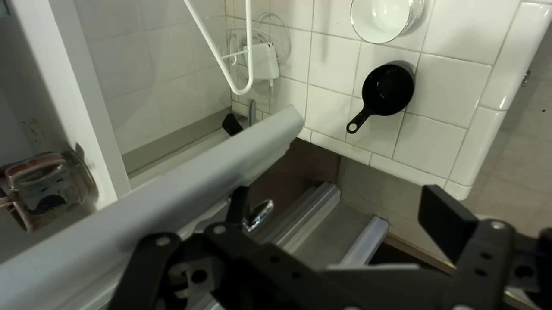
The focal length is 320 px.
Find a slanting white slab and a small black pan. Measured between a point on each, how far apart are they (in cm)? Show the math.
Slanting white slab: at (207, 177), depth ≈ 13.5 cm
Small black pan: at (386, 90), depth ≈ 60.0 cm
Difference across the image ≈ 27.1 cm
Depth difference = 60.0 − 13.5 = 46.5 cm
Total distance = √(difference across the image² + depth difference²) = √(27.1² + 46.5²) = 53.8 cm
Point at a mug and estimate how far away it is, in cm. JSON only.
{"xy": [383, 17], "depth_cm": 48.3}
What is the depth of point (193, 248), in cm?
11.3
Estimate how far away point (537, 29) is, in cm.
44.1
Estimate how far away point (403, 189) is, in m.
1.808
